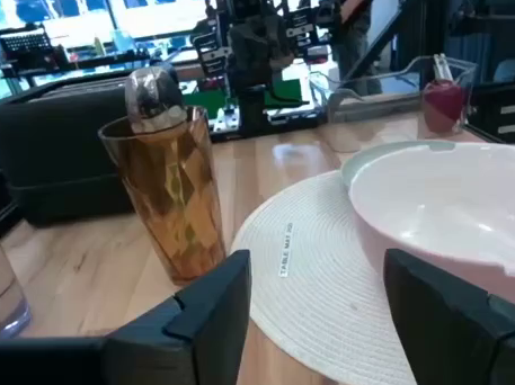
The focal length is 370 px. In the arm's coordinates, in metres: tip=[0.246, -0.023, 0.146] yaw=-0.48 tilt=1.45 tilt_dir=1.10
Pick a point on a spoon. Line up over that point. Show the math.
Spoon: pixel (154, 91)
Spot straight below the gripper: below the image
Gap right in the image ~ -0.105 m
Gap up in the image ~ 0.196 m
Image right, in the arm's axes = (cos(yaw), sin(yaw)) = (cos(-0.48), sin(-0.48)) = (0.887, -0.462)
Image up, in the arm's axes = (-sin(yaw), cos(yaw)) = (0.462, 0.887)
Move = gap right * image right + gap up * image up = -0.105 * (0.887, -0.462) + 0.196 * (0.462, 0.887) = (-0.003, 0.222) m
Target = tip + move = (0.246, -0.023) + (-0.003, 0.222) = (0.243, 0.199) m
Distance to move = sqrt((-0.003)**2 + 0.222**2) = 0.222 m
Lined up to begin with (within 0.02 m)? 0.222 >= 0.02, so no
